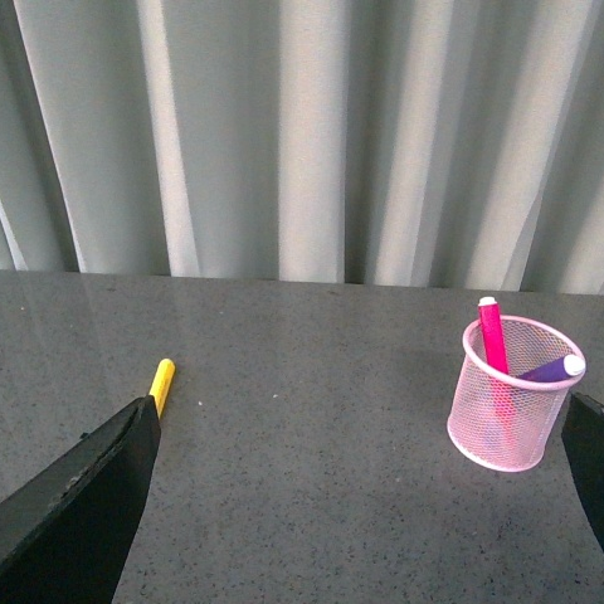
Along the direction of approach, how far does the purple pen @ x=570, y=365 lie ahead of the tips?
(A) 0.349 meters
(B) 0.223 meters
B
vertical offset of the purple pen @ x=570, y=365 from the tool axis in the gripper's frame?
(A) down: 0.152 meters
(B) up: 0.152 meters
A
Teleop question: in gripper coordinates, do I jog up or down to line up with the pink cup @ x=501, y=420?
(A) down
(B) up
A
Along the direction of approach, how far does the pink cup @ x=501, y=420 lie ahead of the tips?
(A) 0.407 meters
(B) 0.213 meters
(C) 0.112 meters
B
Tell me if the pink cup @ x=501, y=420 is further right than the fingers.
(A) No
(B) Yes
B
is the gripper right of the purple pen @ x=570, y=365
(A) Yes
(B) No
B
